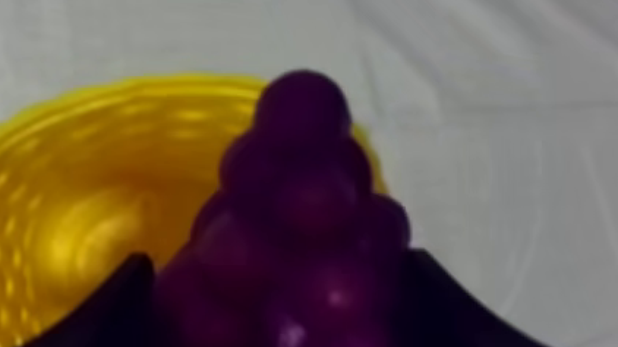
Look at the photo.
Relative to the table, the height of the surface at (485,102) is 0.0 cm.
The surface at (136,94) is 9.8 cm above the table.
